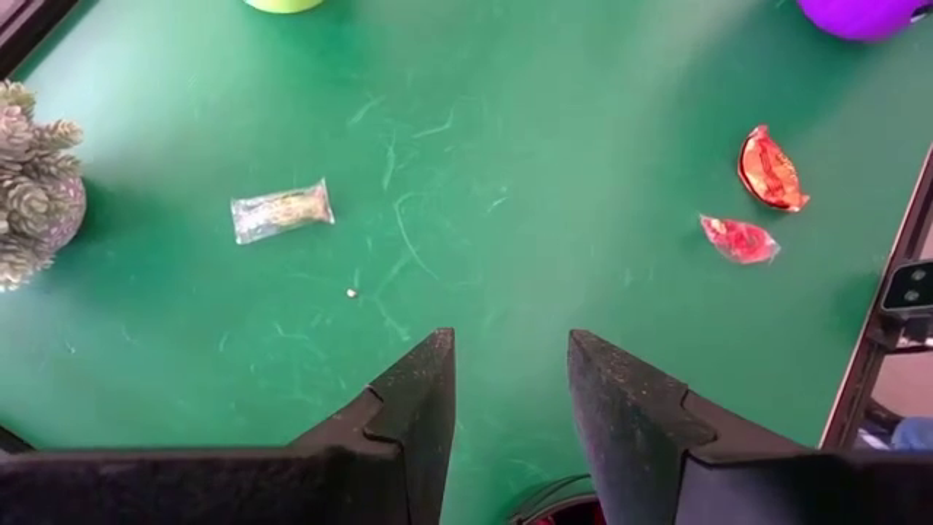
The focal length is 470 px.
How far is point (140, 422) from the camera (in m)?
0.340
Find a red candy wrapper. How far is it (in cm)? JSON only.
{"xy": [766, 166], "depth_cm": 38.9}
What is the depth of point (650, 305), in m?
0.374
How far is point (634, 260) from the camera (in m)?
0.381
